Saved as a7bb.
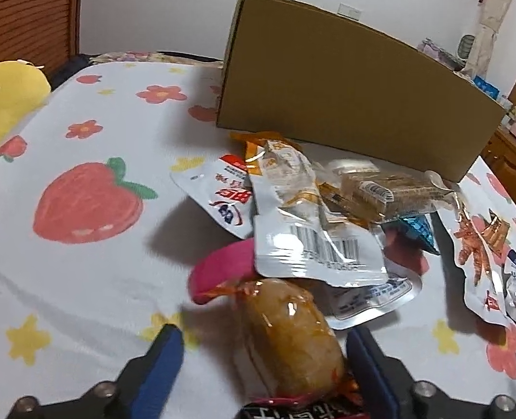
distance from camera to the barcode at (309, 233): 5.4 inches
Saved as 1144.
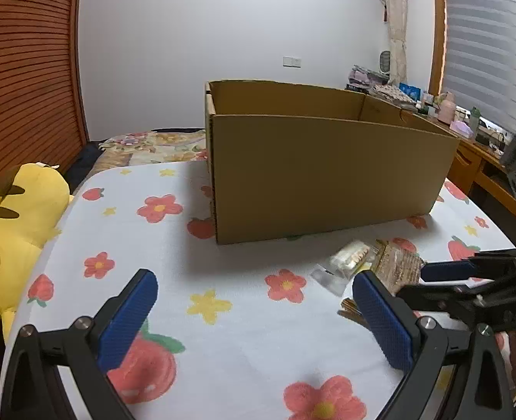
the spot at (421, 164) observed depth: 8.6 inches
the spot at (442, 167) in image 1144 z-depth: 9.1 inches
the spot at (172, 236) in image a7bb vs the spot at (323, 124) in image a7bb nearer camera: The spot at (172, 236) in image a7bb
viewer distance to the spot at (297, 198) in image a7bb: 6.1 inches
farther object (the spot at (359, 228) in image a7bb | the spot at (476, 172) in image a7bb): The spot at (476, 172) in image a7bb
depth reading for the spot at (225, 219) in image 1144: 8.1 inches
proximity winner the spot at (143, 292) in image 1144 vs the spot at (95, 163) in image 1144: The spot at (143, 292) in image 1144
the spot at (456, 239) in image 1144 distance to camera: 9.5 inches
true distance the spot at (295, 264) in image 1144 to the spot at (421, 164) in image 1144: 7.2 inches
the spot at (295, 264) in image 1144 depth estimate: 8.2 inches
